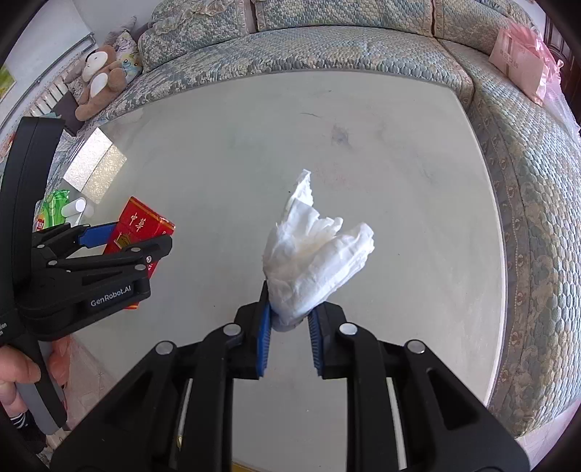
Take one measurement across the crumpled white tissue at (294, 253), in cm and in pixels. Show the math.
Real span ≈ 4.0 cm
Endpoints: (270, 231), (335, 290)
Span in pixels = √((335 − 270)² + (290 − 231)²) = 88 px
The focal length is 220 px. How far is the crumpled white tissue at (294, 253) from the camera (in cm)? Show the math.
Distance = focal length × real span ÷ span in pixels = 220 × 4.0 ÷ 88 = 10.0 cm
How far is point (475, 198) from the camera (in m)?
0.21
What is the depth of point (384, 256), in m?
0.21
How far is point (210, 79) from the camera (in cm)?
66.8
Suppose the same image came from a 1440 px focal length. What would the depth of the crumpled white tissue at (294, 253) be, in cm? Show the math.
Distance = focal length × real span ÷ span in pixels = 1440 × 4.0 ÷ 88 = 65.5 cm
